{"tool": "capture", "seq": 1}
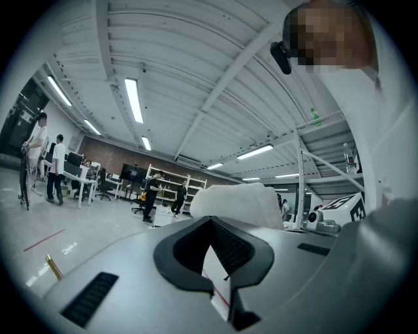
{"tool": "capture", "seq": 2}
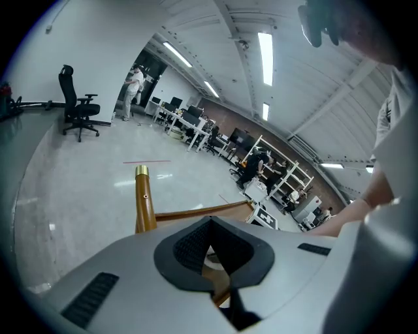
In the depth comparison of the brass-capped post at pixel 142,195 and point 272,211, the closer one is the brass-capped post at pixel 142,195.
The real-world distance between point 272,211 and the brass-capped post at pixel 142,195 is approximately 13 feet.
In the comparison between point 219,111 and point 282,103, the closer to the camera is point 282,103.
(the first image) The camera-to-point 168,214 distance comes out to 8 feet.
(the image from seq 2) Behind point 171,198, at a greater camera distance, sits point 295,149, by 8 feet.
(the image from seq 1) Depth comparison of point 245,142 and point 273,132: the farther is point 245,142.
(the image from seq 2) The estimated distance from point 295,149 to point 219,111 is 14 feet.
